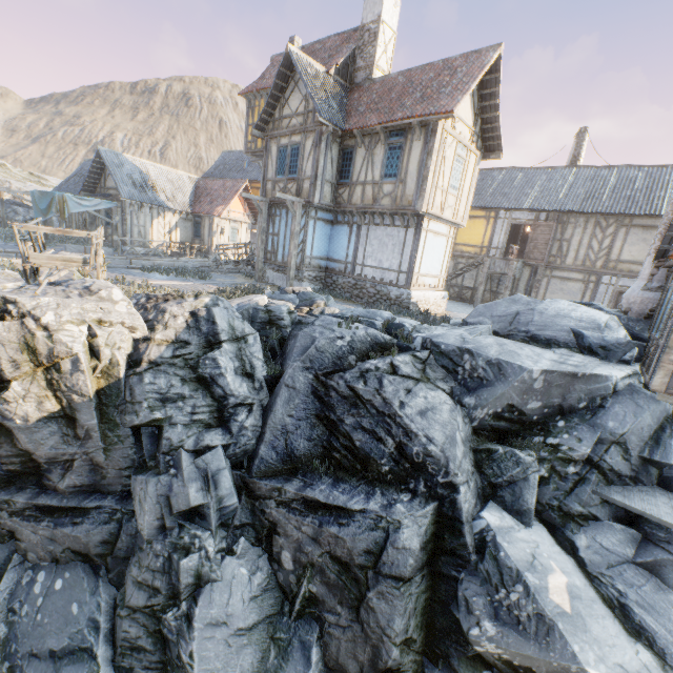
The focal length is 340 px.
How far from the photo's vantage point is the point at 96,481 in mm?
7801

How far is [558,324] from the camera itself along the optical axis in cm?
1073

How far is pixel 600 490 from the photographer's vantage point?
8.97m

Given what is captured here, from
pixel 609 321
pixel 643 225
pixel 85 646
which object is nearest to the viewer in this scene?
pixel 85 646

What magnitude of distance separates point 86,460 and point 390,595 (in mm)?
7301

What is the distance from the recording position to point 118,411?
24.8ft

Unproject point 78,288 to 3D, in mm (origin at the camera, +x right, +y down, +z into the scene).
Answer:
(-6021, -1116, 7848)

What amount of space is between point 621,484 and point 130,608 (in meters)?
12.5

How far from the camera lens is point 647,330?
10633 mm

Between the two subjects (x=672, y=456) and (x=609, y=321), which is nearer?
(x=672, y=456)

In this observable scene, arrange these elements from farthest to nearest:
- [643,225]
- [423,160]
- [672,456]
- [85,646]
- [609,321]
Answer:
[643,225], [423,160], [609,321], [672,456], [85,646]

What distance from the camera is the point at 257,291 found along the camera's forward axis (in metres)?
11.8

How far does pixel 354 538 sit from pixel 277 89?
17.6 metres

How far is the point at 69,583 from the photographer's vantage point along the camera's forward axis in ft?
24.9

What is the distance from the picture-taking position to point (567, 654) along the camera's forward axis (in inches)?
258

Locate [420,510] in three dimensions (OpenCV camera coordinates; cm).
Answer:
(185, 385, 745)

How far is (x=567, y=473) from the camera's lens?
9.11 meters

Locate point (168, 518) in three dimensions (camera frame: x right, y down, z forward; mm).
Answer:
(-3649, 3969, 7320)

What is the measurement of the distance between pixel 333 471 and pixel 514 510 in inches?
184

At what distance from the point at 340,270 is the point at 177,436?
1094cm

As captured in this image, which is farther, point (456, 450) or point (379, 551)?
point (456, 450)

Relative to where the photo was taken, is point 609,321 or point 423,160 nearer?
point 609,321

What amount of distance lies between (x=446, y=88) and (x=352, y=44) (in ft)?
23.2
